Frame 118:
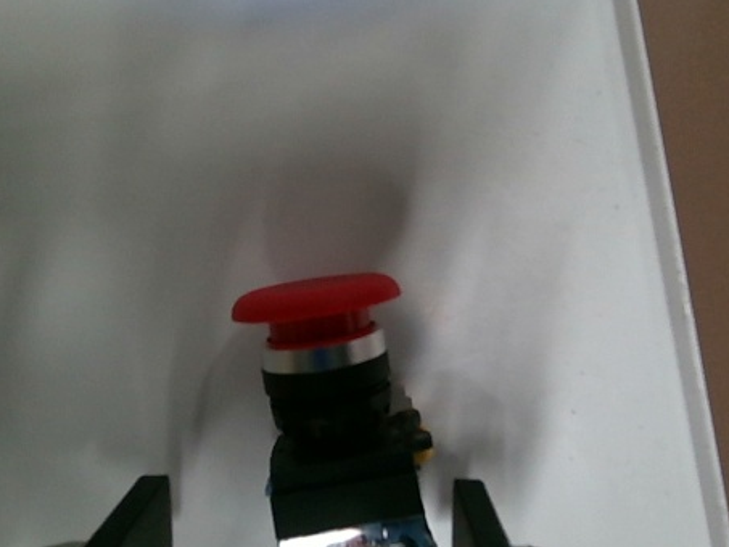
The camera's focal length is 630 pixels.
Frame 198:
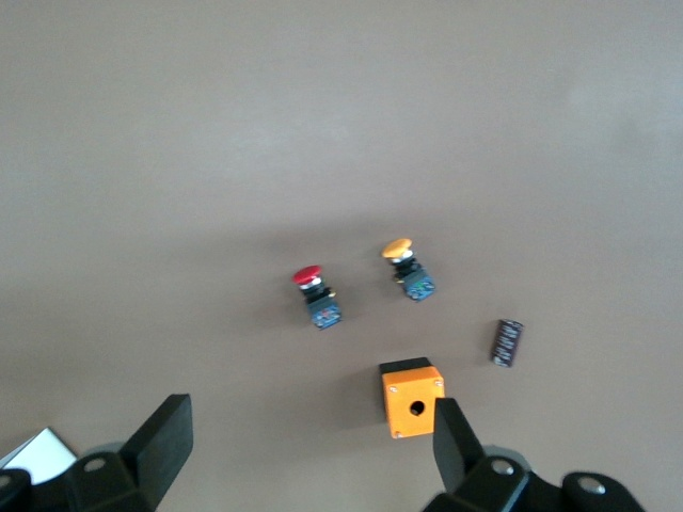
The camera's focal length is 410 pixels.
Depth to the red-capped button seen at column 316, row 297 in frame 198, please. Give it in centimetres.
53.3
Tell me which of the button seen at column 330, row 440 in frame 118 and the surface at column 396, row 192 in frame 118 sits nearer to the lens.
button seen at column 330, row 440 in frame 118
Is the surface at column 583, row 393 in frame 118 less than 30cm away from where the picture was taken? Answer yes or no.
yes
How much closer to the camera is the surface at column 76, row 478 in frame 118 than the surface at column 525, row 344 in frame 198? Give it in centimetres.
43.8
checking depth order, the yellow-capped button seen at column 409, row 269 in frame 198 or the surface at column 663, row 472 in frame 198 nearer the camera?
yellow-capped button seen at column 409, row 269 in frame 198
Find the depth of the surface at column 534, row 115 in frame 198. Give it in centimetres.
53.6
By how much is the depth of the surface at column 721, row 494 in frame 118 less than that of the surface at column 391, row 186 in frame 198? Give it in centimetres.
36.3
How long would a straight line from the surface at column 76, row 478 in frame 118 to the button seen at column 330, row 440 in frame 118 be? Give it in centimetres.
7.4
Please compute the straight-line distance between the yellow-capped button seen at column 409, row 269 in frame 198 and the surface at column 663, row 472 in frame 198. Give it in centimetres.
56.2
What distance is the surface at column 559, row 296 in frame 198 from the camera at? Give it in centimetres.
58.9
